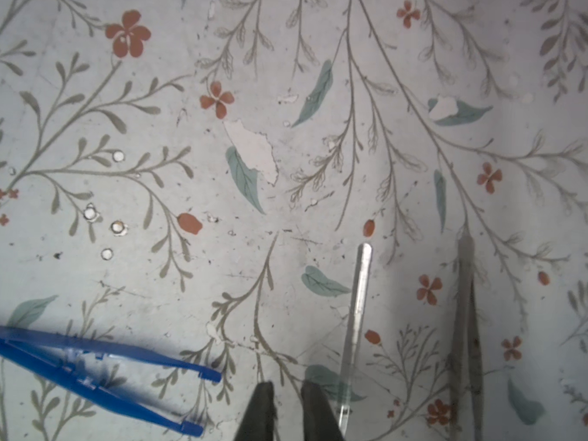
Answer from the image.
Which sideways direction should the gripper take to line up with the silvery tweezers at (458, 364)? Right
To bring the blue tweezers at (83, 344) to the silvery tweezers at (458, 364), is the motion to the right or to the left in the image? Right
